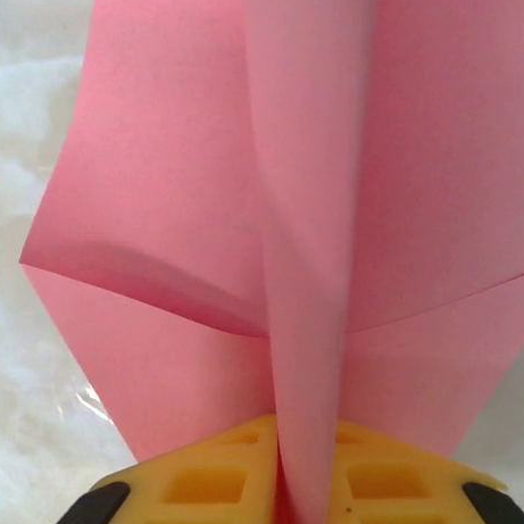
The along-axis distance from the fingertips to the paper at pixel 309,216 works out to 0.9cm.
Laterally, the paper at pixel 309,216 lies away from the gripper tips by 0.2cm right.
Measured in the wrist cam image, the paper at pixel 309,216's vertical distance from the end effector's aim line is 4.5cm up.
